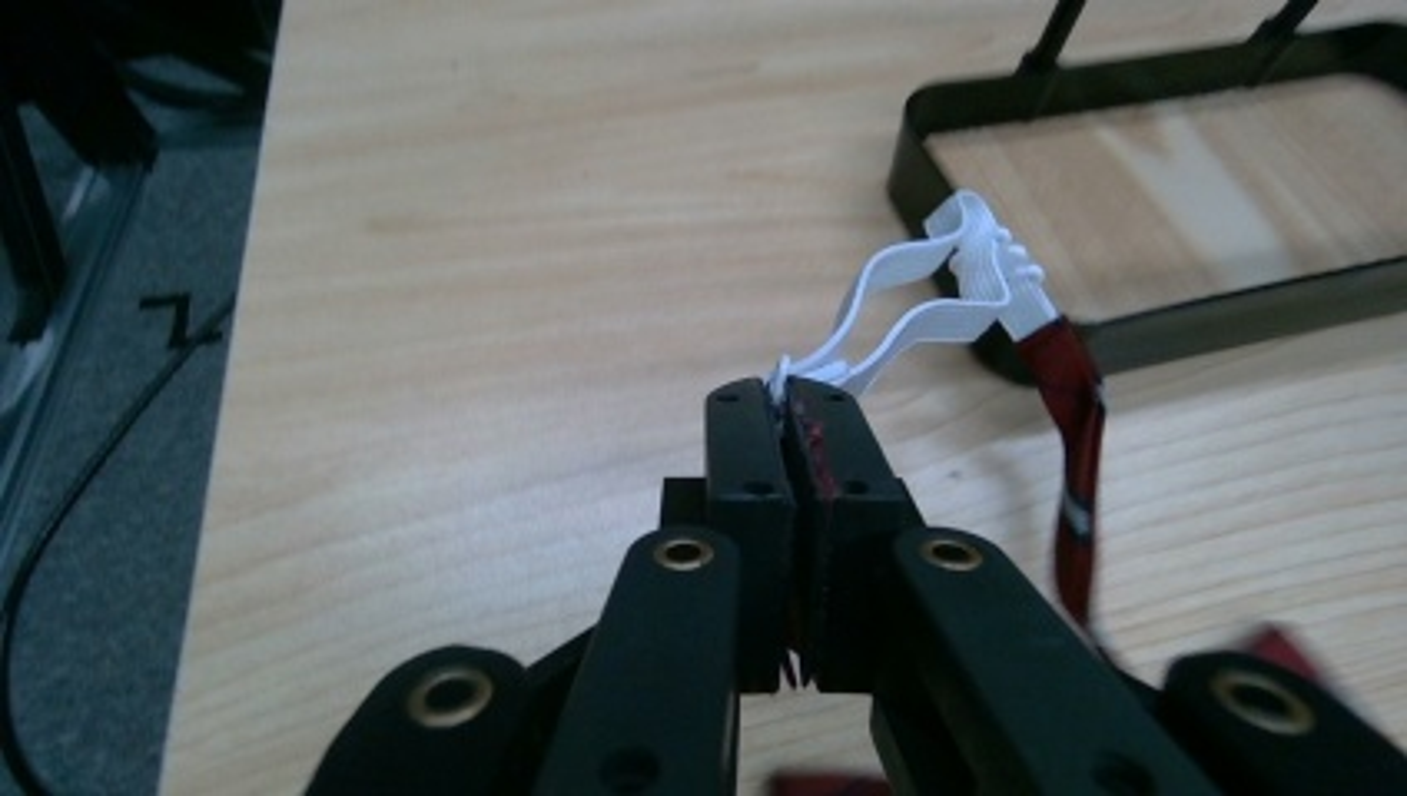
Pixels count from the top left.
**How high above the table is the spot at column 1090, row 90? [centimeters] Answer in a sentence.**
Its height is 1.8 centimeters.

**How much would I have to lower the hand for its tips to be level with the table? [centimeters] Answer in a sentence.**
I'd estimate 6.7 centimeters.

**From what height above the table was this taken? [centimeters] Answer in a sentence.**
It's 16.7 centimeters up.

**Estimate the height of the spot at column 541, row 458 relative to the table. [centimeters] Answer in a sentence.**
It's 0.0 centimeters up.

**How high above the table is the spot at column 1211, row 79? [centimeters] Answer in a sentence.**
Its height is 1.6 centimeters.

